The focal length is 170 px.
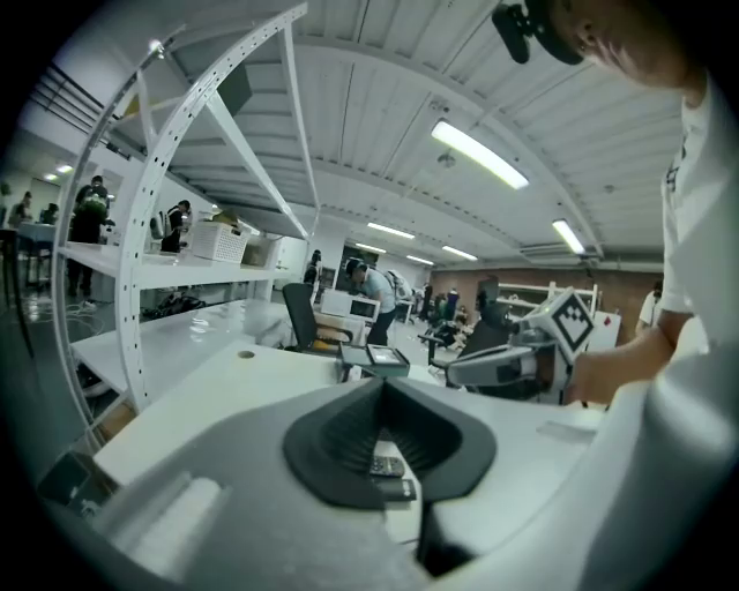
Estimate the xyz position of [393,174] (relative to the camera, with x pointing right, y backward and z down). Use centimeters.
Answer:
(25.6, -254.0, -194.7)

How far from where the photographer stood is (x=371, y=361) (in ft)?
1.834

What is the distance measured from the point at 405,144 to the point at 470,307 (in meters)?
4.202

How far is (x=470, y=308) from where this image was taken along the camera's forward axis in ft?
14.848

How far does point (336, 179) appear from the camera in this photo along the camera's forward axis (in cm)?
297.9

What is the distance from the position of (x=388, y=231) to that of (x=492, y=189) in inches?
100.49

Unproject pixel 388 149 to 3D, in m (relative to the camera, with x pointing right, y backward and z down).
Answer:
(0.149, -1.977, -1.959)

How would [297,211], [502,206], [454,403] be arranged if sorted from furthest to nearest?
1. [297,211]
2. [502,206]
3. [454,403]

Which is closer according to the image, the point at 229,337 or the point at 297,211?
the point at 229,337

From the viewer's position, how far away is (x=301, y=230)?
1.476 meters

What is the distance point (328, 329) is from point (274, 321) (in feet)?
1.523

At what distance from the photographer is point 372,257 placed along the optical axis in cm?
481.6

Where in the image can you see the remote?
(388,468)

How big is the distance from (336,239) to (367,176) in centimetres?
248.4

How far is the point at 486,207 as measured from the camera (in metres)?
2.700

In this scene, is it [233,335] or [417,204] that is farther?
[417,204]

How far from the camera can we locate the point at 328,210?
4.367 meters

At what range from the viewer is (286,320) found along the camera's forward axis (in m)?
1.575
